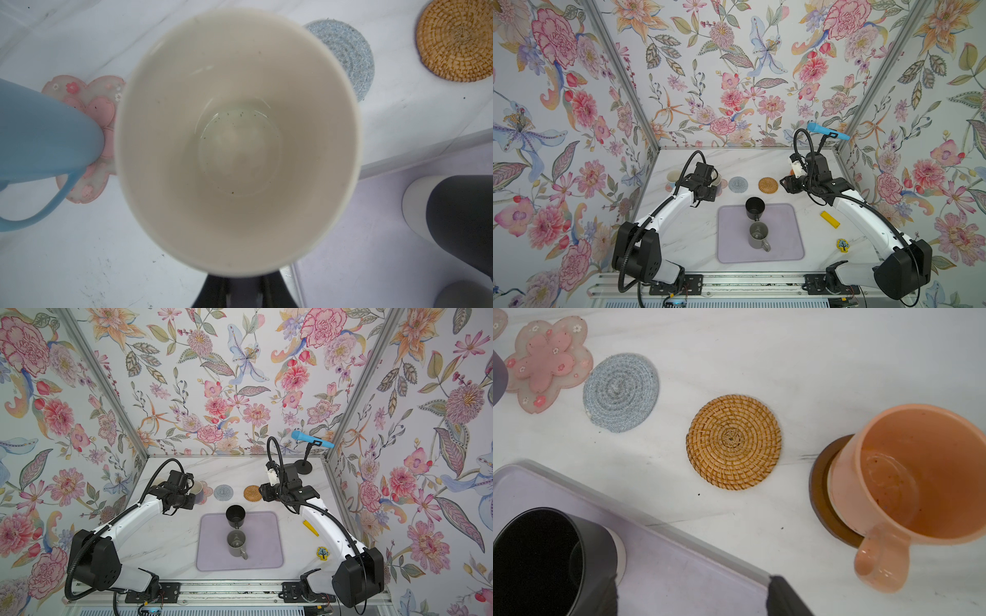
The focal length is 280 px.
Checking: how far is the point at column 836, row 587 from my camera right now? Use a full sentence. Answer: As far as I can tell, the point at column 836, row 587 is 29.2 cm from the camera.
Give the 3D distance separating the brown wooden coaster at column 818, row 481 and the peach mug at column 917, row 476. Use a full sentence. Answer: The segment joining the brown wooden coaster at column 818, row 481 and the peach mug at column 917, row 476 has a length of 8.3 cm.
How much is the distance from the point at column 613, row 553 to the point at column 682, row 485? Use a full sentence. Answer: As the crow flies, the point at column 613, row 553 to the point at column 682, row 485 is 10.0 cm.
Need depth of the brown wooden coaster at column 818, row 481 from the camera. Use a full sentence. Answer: The distance between the camera and the brown wooden coaster at column 818, row 481 comes out to 30.8 cm.
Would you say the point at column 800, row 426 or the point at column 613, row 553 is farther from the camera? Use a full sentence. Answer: As for the point at column 800, row 426 and the point at column 613, row 553, the farther away is the point at column 800, row 426.
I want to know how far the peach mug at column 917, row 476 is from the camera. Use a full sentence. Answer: The camera sees the peach mug at column 917, row 476 at a depth of 28.9 cm.
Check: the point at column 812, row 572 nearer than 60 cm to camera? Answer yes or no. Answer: Yes
